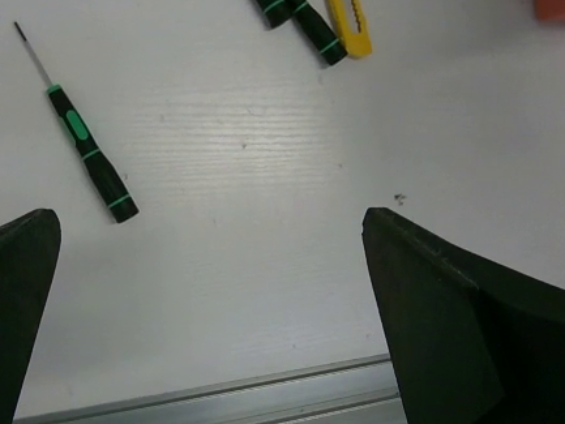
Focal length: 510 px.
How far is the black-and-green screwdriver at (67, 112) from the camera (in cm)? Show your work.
Actual size: about 14.3 cm
Opposite edges: (17, 24), (128, 219)
Size in pixels = sqrt((128 - 17)^2 + (219 - 24)^2) = 224 px
Distance = focal length * actual size / size in pixels = 510 * 14.3 / 224 = 32.6 cm
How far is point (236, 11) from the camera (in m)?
0.362
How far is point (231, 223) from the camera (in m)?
0.352
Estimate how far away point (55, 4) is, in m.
0.330
